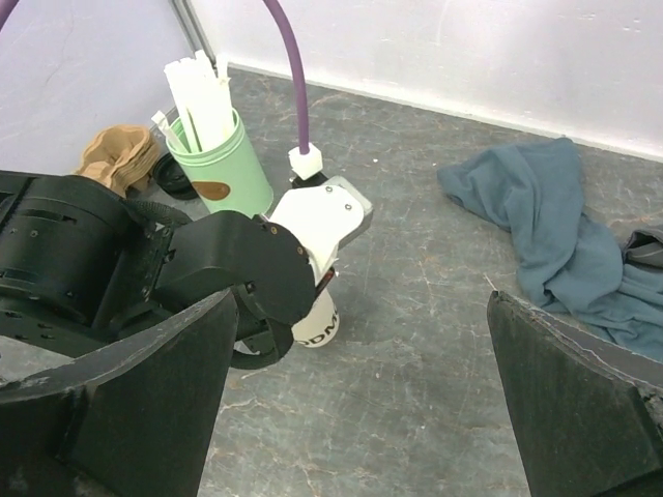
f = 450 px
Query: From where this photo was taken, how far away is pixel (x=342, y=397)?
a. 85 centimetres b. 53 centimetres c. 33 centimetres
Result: b.
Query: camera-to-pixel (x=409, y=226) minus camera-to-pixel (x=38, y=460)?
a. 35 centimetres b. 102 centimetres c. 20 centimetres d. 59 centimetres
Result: d.
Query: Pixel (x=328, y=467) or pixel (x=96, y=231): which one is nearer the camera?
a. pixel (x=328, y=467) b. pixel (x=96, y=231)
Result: b.
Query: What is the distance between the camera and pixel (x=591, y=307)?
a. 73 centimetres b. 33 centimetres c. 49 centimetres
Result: c.
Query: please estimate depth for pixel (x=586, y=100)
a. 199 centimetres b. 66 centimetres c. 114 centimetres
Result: b.
